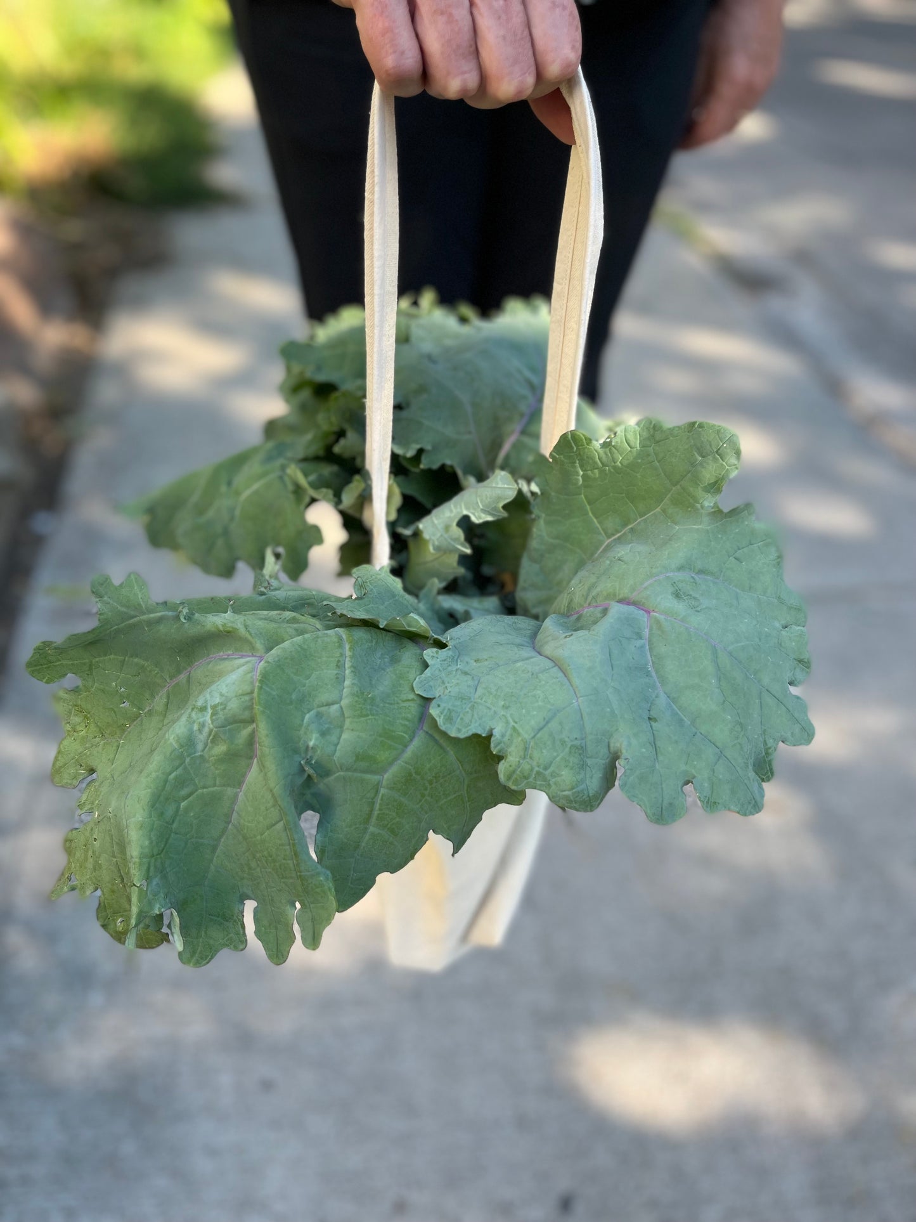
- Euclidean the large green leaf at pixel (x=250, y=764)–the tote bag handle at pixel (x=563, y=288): 12.2 inches.
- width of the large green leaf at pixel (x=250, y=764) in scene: 8.9 inches.
